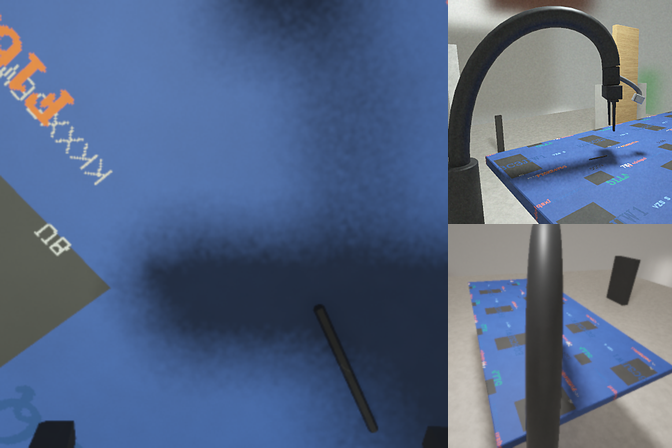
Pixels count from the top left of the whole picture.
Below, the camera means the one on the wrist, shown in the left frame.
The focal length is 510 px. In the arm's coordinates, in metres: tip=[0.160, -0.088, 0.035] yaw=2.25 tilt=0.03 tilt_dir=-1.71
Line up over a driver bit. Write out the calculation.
Driver bit: pixel (345, 368)
Spot straight below the gripper: (223, 253)
Offset right in the picture ≈ 0.045 m
Offset up in the picture ≈ -0.043 m
Picture right, in the arm's axes = (cos(yaw), sin(yaw)) = (cos(2.25), sin(2.25)) = (-0.628, 0.778)
Picture up, in the arm's axes = (-sin(yaw), cos(yaw)) = (-0.778, -0.628)
Move = offset right × picture right + offset up × picture up = 0.045 × (-0.628, 0.778) + (-0.043) × (-0.778, -0.628) = (0.005, 0.062) m
Target = tip + move = (0.160, -0.088) + (0.005, 0.062) = (0.165, -0.026) m
Length of the move = √(0.005² + 0.062²) = 0.062 m
Lined up before moving (within 0.02 m)? 0.062 ≥ 0.02, so no
